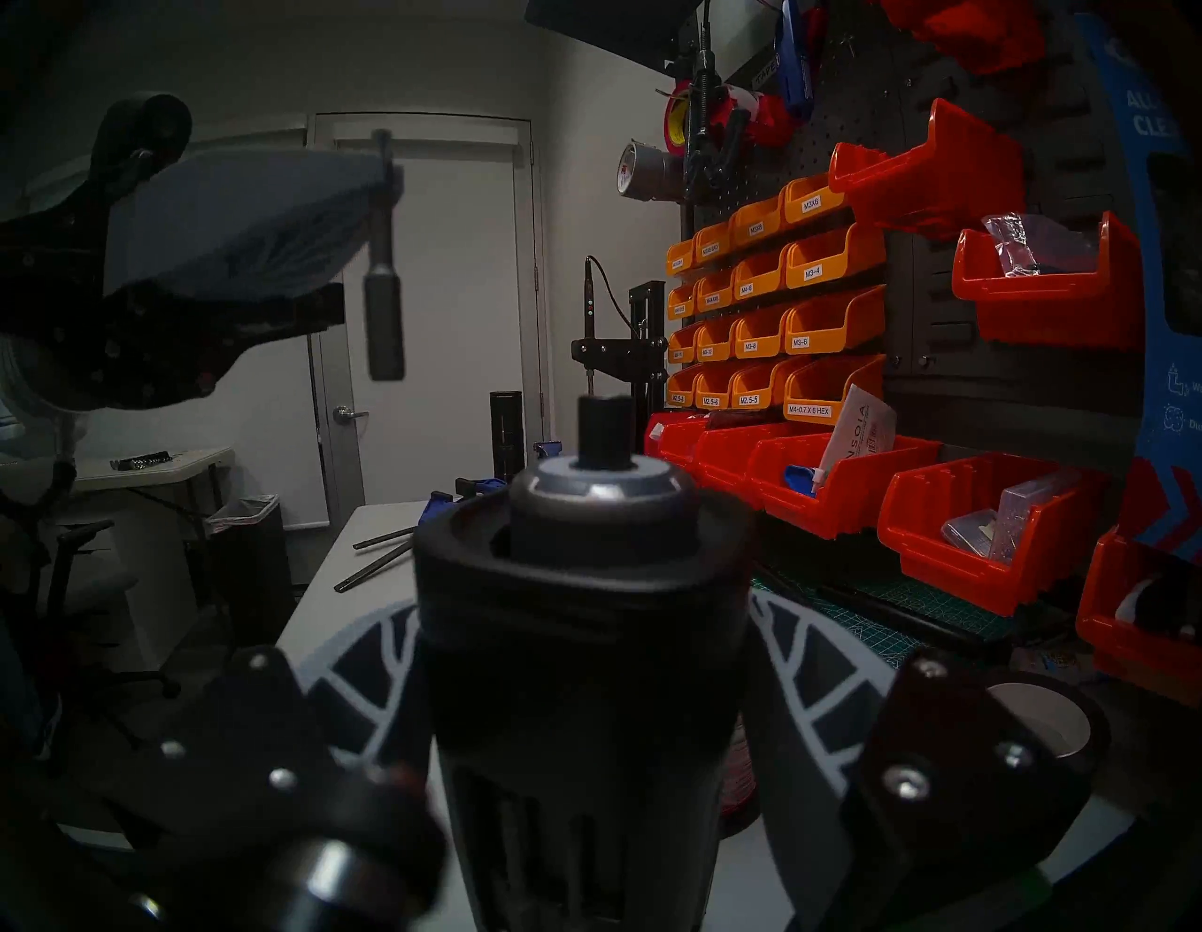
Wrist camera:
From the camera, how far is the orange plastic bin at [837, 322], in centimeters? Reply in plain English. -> That's 51.7 cm.
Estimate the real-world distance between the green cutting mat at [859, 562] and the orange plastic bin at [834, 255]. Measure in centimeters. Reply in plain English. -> Around 34.3 cm, point to point.
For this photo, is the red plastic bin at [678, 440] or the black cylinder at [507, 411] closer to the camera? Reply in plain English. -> The nearer one is the red plastic bin.
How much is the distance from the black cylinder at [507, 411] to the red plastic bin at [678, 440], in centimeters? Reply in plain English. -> Around 32.1 cm, point to point.
